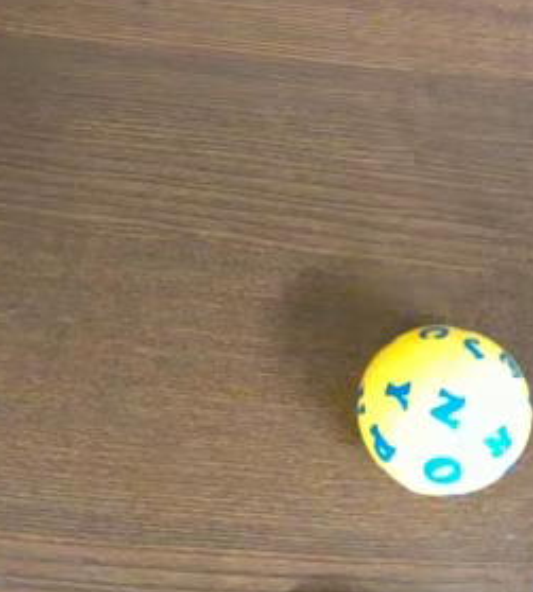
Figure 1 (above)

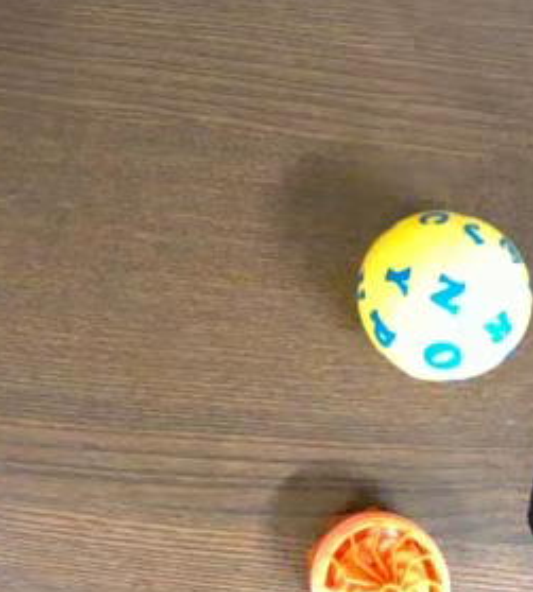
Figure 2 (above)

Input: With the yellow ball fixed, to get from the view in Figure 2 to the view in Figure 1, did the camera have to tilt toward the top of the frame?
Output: yes
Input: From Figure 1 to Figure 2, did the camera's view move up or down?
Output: down
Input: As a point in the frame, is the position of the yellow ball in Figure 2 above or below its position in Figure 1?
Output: above
